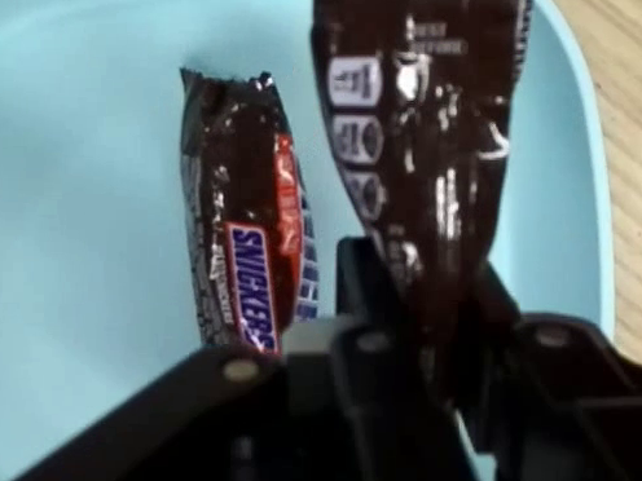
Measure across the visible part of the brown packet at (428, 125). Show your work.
Actual span ≈ 2.7 cm
Opposite edges: (322, 105), (509, 142)
Apparent span = √((509 − 322)² + (142 − 105)²) = 191 px
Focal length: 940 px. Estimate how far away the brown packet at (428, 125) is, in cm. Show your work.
Distance = focal length × actual span / apparent span = 940 × 2.7 / 191 = 13.3 cm
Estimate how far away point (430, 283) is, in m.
0.14
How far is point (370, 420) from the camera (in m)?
0.10
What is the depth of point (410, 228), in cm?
13.9
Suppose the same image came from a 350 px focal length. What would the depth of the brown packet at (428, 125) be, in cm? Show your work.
Distance = focal length × actual span / apparent span = 350 × 2.7 / 191 = 4.9 cm
